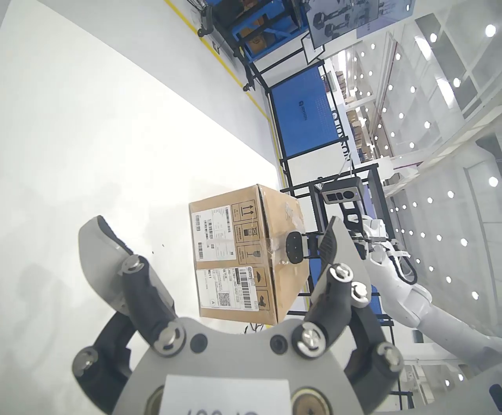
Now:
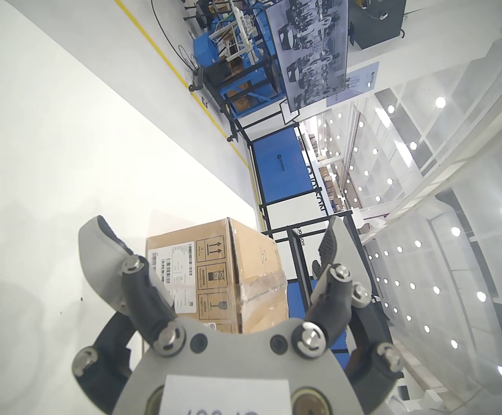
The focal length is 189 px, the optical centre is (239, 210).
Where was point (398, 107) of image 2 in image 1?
[441, 35]
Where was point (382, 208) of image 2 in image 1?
[416, 156]
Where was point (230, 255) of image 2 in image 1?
[261, 216]
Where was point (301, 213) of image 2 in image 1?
[325, 164]
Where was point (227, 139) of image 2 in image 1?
[243, 88]
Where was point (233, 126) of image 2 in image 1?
[249, 72]
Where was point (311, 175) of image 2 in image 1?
[337, 121]
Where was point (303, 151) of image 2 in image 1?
[328, 93]
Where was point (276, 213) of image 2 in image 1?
[298, 167]
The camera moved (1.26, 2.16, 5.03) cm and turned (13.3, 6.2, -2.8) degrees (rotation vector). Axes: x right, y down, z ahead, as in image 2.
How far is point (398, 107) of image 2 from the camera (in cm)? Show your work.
In image 1: (441, 35)
Lens distortion: too large to triangulate
Depth by eye ≈ 372.3 cm
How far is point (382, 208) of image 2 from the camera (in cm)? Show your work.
In image 1: (416, 156)
Lens distortion: too large to triangulate
Depth by eye ≈ 480.2 cm
